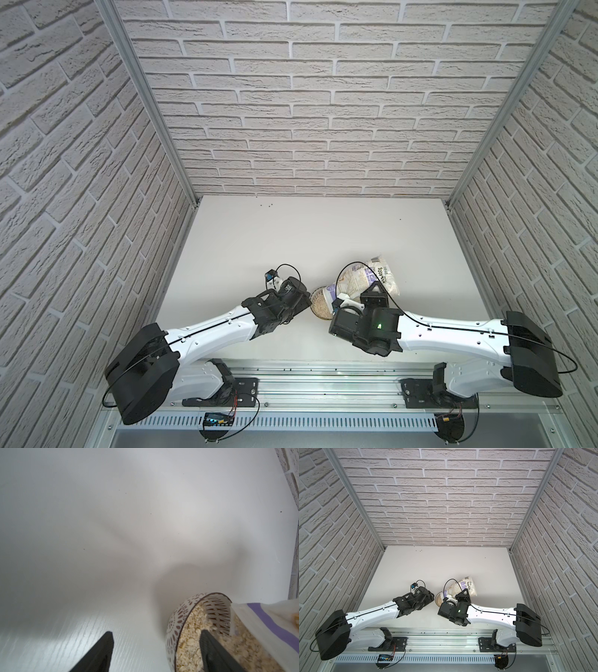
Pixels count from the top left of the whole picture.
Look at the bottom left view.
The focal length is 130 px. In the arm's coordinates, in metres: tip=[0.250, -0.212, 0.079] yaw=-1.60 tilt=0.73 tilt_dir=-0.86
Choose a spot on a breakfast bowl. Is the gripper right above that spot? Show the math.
Breakfast bowl: at (177, 617)
Spot straight below the gripper: (128, 607)
Offset right in the picture: about 0.038 m
Offset up in the picture: about -0.005 m
Picture right, in the arm's axes = (cos(yaw), sin(yaw)) = (cos(-1.60), sin(-1.60)) = (-0.029, -1.000)
Picture up, in the arm's axes = (-sin(yaw), cos(yaw)) = (1.000, -0.029)
Move = offset right * picture right + offset up * picture up = 0.038 * (-0.029, -1.000) + (-0.005) * (1.000, -0.029) = (-0.006, -0.038) m
New position = tip + move = (0.250, -0.212) + (-0.006, -0.038) = (0.244, -0.250) m
Distance to move = sqrt((-0.006)^2 + (-0.038)^2) = 0.038 m
Lined up (within 0.02 m)? 0.038 >= 0.02, so no
